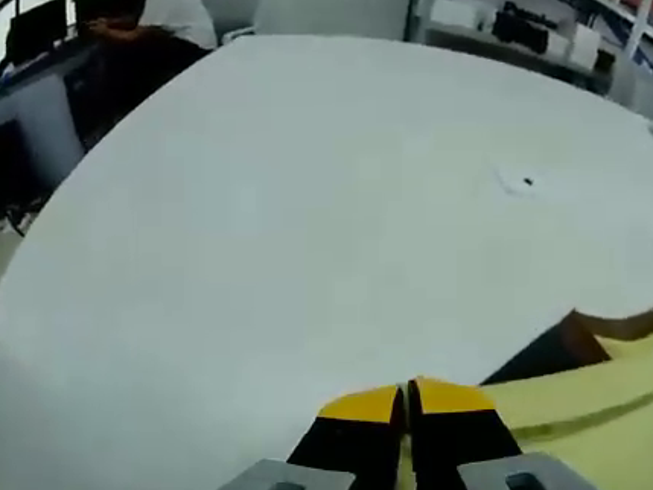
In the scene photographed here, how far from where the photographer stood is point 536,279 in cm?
18.3

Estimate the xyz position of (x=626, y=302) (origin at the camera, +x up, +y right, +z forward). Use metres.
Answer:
(-0.046, 0.222, 0.162)

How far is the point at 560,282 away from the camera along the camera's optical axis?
180mm

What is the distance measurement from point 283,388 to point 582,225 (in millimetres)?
273

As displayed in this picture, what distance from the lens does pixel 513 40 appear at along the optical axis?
1.39 m

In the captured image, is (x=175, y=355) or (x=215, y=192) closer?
(x=175, y=355)

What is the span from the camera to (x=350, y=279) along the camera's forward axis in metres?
0.19

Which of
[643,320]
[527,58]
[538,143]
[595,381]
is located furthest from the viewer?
[527,58]

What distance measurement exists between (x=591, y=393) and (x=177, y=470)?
0.21 meters

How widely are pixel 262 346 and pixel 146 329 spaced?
0.235ft

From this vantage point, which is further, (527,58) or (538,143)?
(527,58)

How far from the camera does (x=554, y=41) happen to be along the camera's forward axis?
137.9 cm

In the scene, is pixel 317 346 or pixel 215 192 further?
pixel 215 192

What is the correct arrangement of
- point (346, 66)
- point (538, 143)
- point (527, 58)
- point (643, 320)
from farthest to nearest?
1. point (527, 58)
2. point (346, 66)
3. point (538, 143)
4. point (643, 320)

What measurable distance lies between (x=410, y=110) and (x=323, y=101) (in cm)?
10.6

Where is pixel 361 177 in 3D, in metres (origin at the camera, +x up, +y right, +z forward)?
(0.055, 0.027, 0.256)

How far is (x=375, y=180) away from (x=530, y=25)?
1985 mm

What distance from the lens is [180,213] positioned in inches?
8.86

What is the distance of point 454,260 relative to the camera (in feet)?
0.64

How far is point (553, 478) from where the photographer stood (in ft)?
0.13

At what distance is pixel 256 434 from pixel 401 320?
96 mm

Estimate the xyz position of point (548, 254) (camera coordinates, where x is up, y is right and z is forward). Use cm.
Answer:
(-0.8, 16.3, 19.8)

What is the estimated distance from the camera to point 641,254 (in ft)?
0.64
